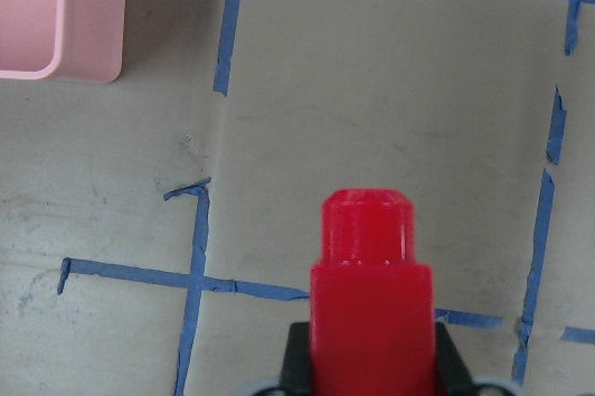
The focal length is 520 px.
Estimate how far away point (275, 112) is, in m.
0.363
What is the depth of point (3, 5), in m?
0.356
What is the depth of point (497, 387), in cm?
11.5
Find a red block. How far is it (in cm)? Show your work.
Location: (372, 342)
Edge pixels: (311, 305), (432, 305)
Apparent size = 432 - 311 = 121 px
Real size ≈ 3.2 cm
Depth = focal length · real size / apparent size = 520 · 3.2 / 121 = 13.8 cm
